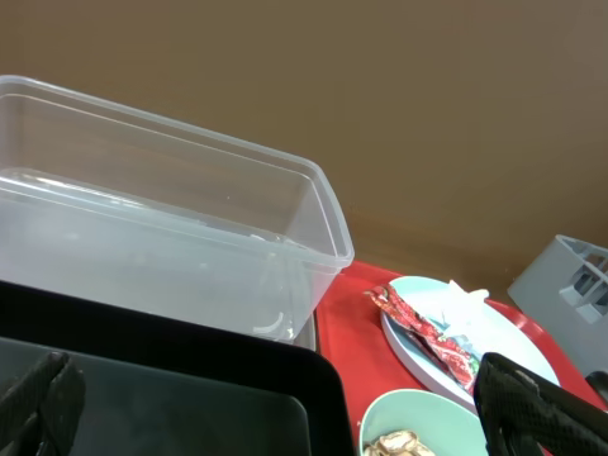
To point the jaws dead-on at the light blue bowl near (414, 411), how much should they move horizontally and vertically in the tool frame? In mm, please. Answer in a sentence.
It's 96 mm to the right and 169 mm down in the gripper's frame.

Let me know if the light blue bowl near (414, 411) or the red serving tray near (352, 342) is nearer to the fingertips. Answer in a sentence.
The jaws are nearer to one of the light blue bowl near (414, 411) and the red serving tray near (352, 342), namely the light blue bowl.

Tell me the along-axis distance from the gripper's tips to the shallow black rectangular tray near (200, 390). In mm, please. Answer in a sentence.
Along where the gripper points, the separation between its tips and the shallow black rectangular tray near (200, 390) is 134 mm.

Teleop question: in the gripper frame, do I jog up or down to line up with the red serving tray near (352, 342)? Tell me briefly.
It's down.

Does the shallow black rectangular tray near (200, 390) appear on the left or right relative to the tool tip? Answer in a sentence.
From the hand's current position, the shallow black rectangular tray near (200, 390) is to the left.

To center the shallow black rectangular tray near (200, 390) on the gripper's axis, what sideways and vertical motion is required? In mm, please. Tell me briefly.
It's 54 mm to the left and 152 mm down.

